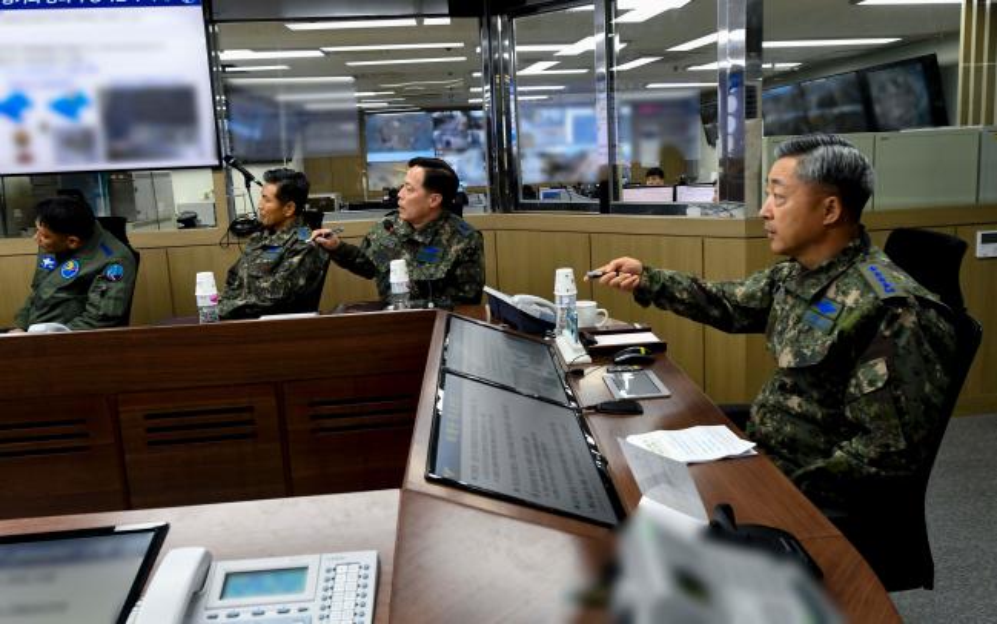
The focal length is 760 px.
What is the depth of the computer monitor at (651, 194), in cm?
424.6
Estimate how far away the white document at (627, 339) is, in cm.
228.7
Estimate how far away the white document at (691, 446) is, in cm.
144.9
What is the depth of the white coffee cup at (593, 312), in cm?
251.0
